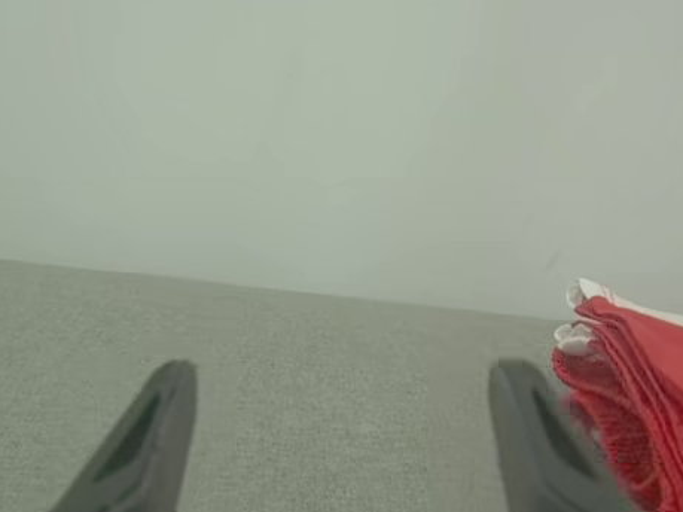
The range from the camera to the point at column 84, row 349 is 381 millimetres.
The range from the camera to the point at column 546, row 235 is 687 millimetres.
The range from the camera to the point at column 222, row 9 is 610 millimetres.
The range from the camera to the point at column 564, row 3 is 625 millimetres.
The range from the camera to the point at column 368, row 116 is 644 millimetres.
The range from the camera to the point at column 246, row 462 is 304 millimetres.
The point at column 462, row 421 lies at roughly 356 millimetres from the camera.
